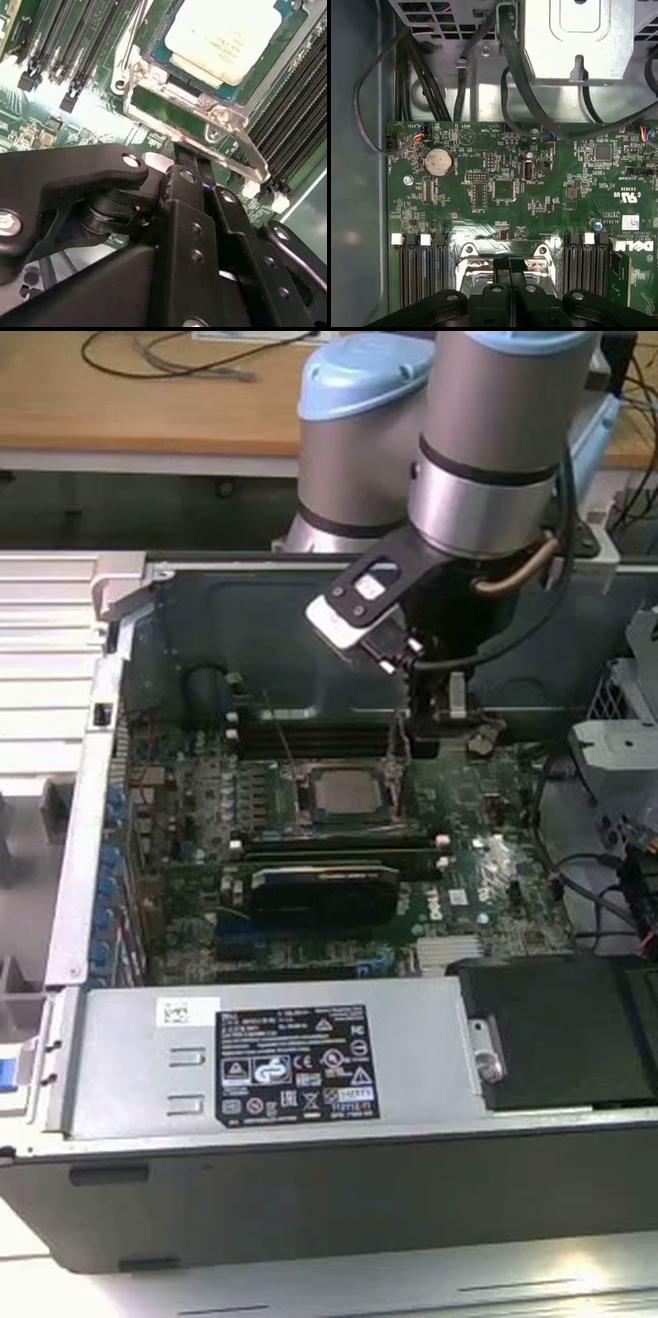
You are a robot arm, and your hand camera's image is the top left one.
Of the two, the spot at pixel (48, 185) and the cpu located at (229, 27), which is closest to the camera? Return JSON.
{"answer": "spot at pixel (48, 185)"}

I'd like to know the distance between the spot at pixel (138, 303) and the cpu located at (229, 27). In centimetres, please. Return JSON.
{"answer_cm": 14.0}

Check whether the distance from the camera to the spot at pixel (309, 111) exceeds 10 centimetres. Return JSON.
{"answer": true}

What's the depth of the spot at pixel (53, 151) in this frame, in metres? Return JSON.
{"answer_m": 0.098}

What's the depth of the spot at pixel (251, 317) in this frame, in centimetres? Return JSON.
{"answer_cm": 8.2}

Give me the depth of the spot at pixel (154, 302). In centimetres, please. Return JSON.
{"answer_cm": 7.0}

